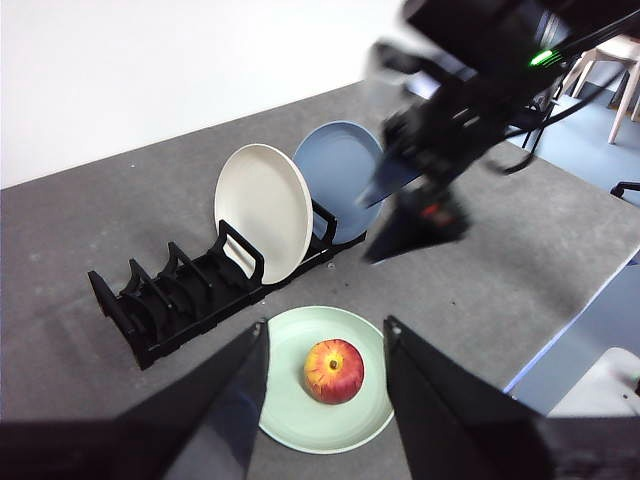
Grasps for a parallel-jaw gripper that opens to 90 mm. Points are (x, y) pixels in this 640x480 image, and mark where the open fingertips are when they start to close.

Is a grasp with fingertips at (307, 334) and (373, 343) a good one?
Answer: No

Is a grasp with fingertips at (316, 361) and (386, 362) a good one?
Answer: No

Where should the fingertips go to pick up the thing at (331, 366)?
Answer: [[296, 367], [370, 382]]

